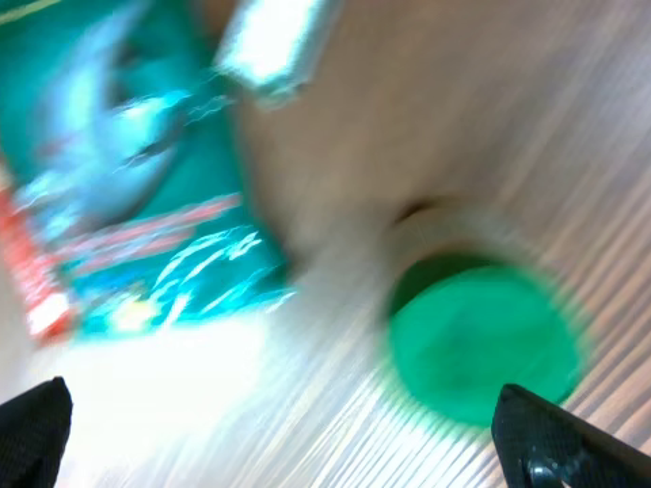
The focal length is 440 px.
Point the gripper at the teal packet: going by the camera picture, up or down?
up

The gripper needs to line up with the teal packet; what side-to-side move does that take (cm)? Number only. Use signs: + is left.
8.9

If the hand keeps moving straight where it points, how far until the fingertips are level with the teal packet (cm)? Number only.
14.7

